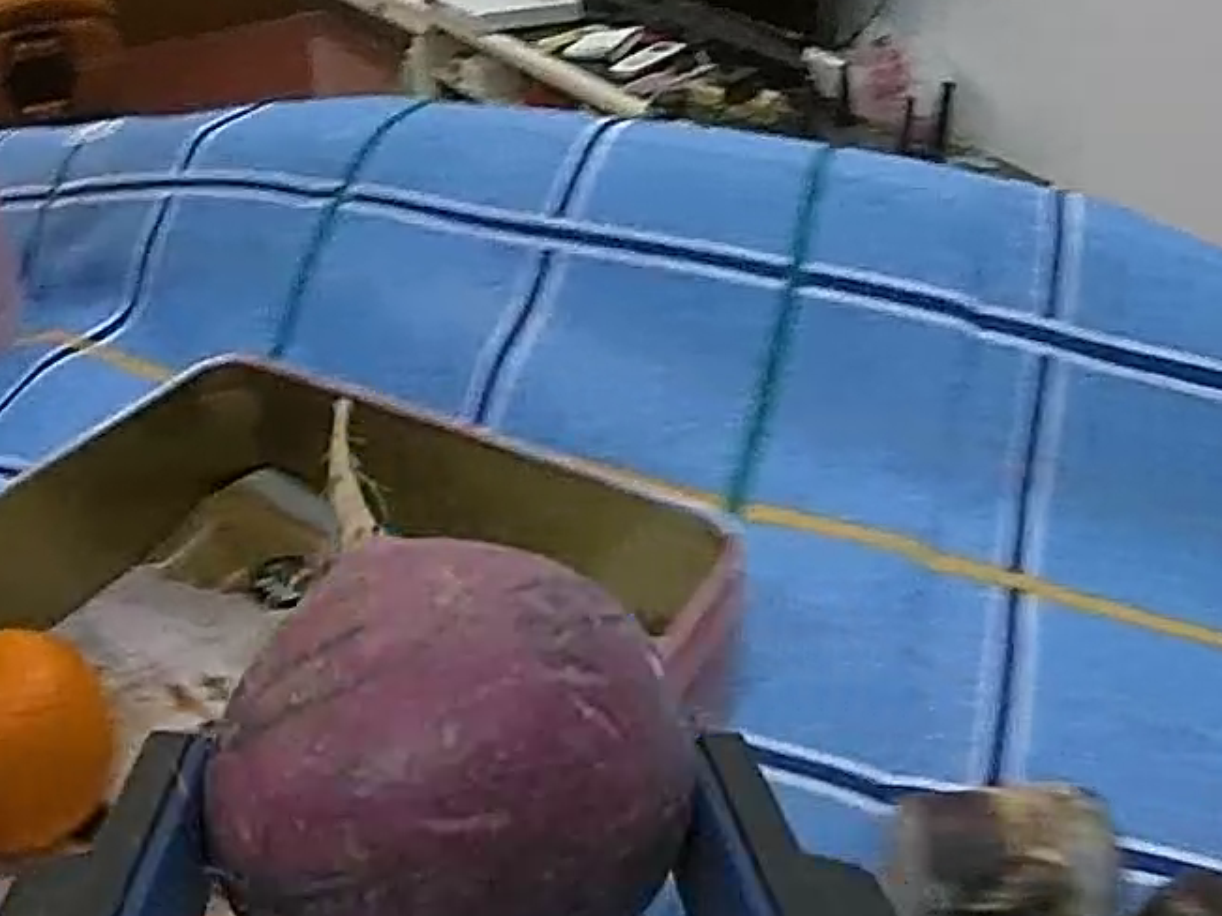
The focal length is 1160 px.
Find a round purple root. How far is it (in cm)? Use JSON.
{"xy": [449, 785], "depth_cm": 9.1}
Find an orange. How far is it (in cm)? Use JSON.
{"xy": [2, 727], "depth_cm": 20.5}
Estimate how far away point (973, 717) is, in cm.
23.1
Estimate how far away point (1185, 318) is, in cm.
27.9
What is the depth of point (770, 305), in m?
0.327
